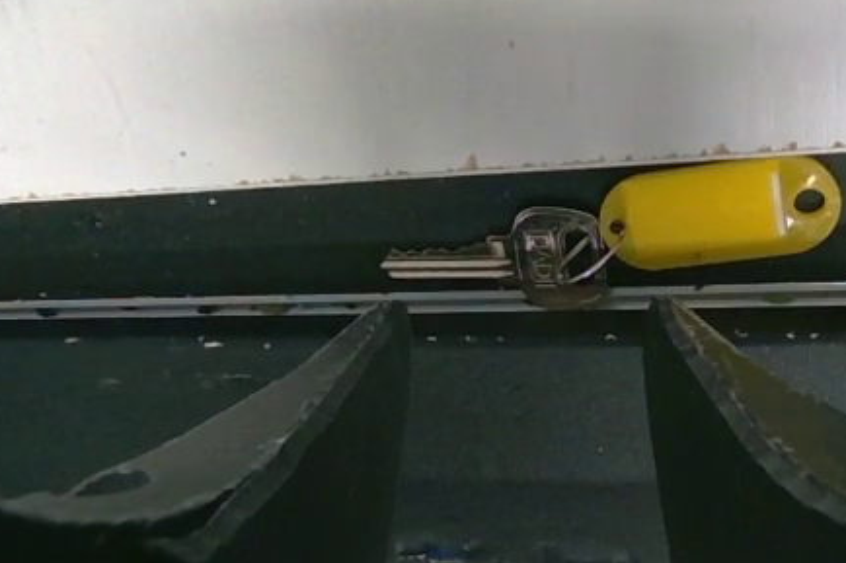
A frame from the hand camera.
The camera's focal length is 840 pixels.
In a left-right mirrored copy of this photo, which side shows the yellow-headed key @ (730, 211), left or right? -> left
To close the gap between the silver key @ (540, 256) and the yellow-headed key @ (730, 211) by moving only the silver key @ (540, 256), which way should the arm slide it in the image, right or left? -> right
